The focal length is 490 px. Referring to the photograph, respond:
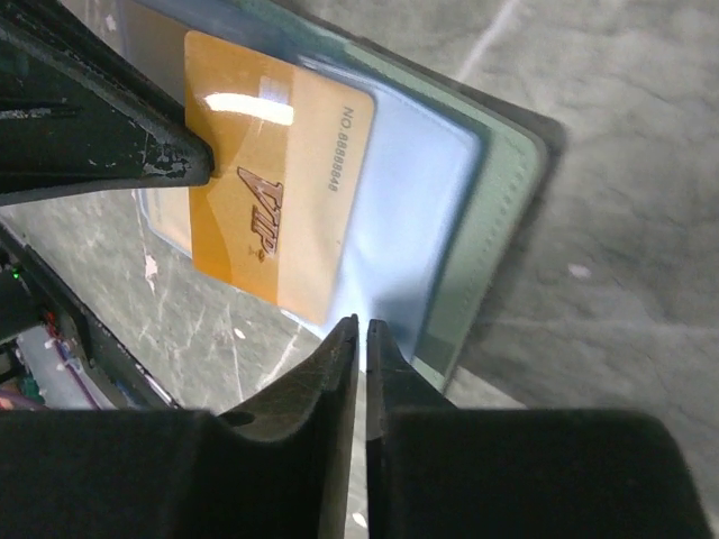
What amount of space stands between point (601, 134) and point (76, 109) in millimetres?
126

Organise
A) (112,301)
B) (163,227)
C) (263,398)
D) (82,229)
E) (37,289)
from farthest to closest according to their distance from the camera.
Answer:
1. (37,289)
2. (112,301)
3. (82,229)
4. (163,227)
5. (263,398)

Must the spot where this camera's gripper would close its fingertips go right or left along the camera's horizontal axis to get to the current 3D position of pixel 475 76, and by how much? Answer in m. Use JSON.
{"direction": "right", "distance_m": 0.024}

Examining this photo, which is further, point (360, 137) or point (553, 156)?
point (360, 137)

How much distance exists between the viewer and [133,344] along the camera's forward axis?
378 millimetres

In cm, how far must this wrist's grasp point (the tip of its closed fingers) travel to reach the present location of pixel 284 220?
4.1

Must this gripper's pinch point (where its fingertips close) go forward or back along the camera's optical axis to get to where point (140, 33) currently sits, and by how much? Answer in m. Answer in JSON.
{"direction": "forward", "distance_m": 0.037}

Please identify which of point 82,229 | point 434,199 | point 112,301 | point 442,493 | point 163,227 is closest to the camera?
point 442,493

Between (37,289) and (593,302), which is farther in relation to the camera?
(37,289)

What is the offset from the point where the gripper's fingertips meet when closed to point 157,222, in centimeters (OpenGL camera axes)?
(-8.1, 3.7, -4.9)

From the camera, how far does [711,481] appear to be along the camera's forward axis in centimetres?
10.5

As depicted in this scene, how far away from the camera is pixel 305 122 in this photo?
0.130 meters

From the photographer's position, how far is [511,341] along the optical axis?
127 mm

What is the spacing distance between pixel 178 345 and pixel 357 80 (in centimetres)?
23.8

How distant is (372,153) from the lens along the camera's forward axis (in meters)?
0.122

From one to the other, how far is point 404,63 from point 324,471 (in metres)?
0.091

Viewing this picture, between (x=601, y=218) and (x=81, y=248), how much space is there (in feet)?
1.207

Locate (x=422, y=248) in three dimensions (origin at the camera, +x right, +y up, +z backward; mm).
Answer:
(16, 5, -122)

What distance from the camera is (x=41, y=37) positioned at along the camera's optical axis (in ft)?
0.381

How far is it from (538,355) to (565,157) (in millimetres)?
52

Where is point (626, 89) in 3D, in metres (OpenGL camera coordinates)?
(0.048, 0.033, -0.085)

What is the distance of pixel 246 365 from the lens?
9.81 inches

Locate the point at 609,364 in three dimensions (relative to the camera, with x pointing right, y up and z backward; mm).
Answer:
(58, -22, -110)

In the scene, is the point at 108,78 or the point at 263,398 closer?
the point at 263,398

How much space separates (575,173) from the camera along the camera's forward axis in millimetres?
98

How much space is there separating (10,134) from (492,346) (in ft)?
0.451

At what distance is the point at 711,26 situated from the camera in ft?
0.242
